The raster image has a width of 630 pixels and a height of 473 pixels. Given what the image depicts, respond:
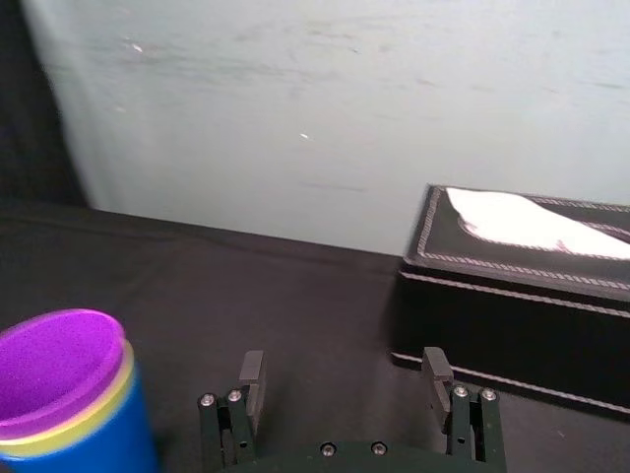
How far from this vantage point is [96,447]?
16.7 centimetres

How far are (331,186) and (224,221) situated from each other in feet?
0.865

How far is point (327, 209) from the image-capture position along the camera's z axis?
0.721 m

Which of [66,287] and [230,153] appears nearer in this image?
[66,287]

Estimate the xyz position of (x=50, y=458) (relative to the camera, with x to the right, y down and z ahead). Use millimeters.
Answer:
(-109, 88, 157)

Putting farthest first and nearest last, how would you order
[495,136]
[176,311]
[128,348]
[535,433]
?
[495,136] > [176,311] > [535,433] > [128,348]

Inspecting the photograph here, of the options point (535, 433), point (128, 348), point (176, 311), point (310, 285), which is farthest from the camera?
point (310, 285)

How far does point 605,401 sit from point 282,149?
577 mm

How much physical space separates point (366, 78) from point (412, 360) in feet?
1.469

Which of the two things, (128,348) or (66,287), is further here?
(66,287)

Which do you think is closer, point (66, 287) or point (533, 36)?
point (66, 287)

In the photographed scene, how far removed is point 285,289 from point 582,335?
23.9cm

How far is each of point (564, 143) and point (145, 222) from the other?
0.579 metres

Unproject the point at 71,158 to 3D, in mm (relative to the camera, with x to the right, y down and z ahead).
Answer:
(-482, -165, 748)

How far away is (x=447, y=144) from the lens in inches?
23.19

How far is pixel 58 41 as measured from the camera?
743mm

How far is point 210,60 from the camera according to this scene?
2.147 ft

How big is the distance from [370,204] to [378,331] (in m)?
0.390

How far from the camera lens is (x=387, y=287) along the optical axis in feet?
1.223

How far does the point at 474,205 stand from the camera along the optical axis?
273 mm

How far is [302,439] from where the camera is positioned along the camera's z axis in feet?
0.802

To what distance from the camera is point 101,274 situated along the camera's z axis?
0.406m

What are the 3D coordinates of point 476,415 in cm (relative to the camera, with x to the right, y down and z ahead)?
(6.1, 6.7, 14.9)
